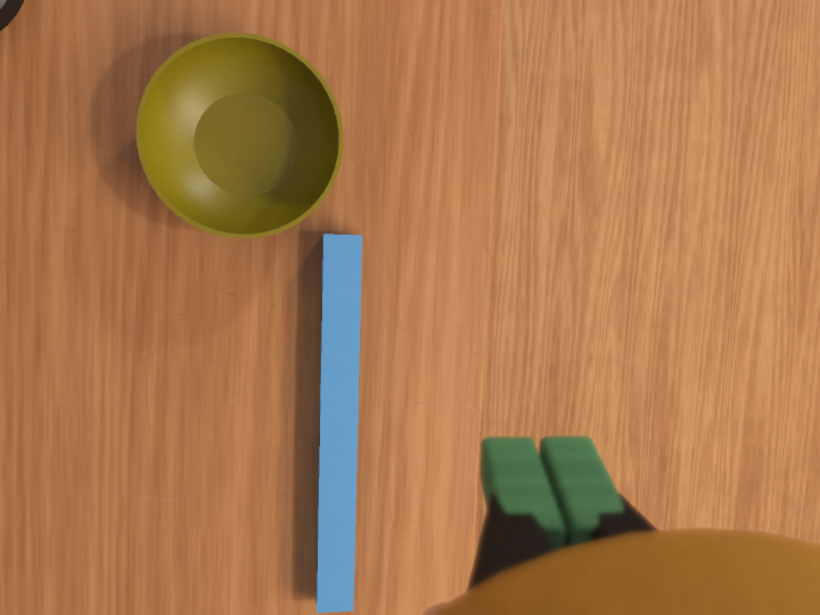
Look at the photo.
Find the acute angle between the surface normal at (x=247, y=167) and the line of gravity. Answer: 0°
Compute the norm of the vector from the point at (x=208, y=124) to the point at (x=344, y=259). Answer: 0.110 meters
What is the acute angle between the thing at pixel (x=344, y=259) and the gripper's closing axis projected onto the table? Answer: 88°
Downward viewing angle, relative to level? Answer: 80°
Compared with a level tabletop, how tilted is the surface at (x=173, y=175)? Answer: 46°
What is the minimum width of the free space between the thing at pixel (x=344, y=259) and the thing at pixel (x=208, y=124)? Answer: 0.017 meters
